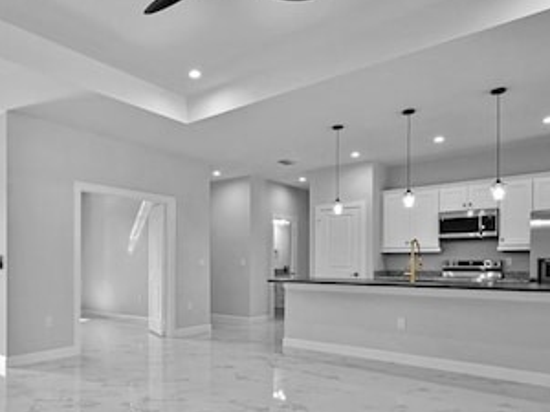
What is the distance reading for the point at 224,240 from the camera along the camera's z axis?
9276mm

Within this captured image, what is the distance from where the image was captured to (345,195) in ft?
27.8

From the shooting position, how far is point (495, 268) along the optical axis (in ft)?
24.8

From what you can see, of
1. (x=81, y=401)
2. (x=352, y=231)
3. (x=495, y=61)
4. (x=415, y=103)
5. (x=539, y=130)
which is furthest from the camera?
(x=352, y=231)

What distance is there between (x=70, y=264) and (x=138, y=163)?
5.77ft

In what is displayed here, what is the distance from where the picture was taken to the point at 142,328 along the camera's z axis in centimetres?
796

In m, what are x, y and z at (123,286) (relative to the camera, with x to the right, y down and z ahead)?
(-3.03, 1.61, 9.04)

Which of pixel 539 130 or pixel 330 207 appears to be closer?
pixel 539 130

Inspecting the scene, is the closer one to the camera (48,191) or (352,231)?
(48,191)

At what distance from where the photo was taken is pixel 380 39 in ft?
13.6

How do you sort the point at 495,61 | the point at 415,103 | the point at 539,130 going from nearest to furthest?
1. the point at 495,61
2. the point at 415,103
3. the point at 539,130

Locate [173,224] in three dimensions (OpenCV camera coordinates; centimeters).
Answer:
(-156, 29, 704)

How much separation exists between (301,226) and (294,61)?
6.48 metres

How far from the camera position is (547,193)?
7.09 metres

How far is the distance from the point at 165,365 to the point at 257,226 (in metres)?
4.39

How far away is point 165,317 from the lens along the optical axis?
270 inches

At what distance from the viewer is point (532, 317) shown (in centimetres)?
491

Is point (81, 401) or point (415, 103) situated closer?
point (81, 401)

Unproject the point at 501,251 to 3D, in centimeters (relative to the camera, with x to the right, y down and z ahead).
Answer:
(320, 73, 753)

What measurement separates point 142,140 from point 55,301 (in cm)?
236

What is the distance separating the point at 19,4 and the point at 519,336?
5.24 metres

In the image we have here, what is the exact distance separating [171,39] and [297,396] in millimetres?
3213

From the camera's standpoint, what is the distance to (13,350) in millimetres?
4766
